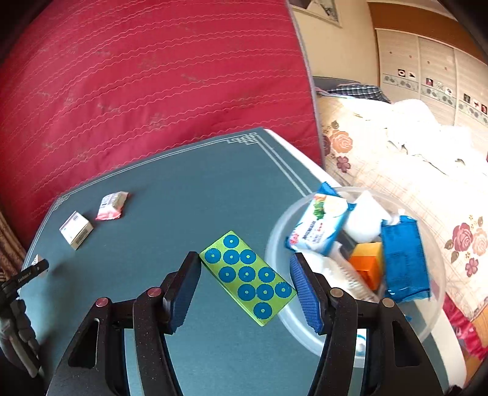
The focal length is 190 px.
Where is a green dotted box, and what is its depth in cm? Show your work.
Pixel: (253, 284)
Endpoints: (228, 293), (262, 259)
Apparent size = sqrt((262 - 228)**2 + (293 - 259)**2) = 48 px
Physical size ~ 2.8 cm
Distance = focal length * physical size / apparent size = 190 * 2.8 / 48 = 11.1 cm
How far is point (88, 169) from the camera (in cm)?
51.5
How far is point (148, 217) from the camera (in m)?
0.299
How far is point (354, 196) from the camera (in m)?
0.237
